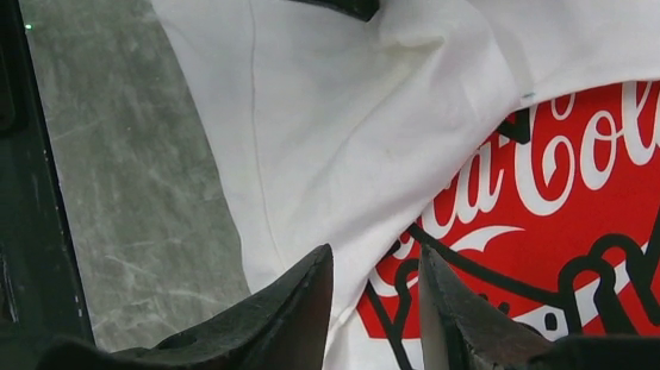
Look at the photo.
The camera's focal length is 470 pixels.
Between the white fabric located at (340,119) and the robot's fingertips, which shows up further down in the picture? the robot's fingertips
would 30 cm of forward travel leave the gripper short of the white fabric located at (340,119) no
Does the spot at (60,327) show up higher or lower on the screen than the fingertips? lower
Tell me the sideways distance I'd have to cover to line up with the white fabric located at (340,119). left: 1.0 in
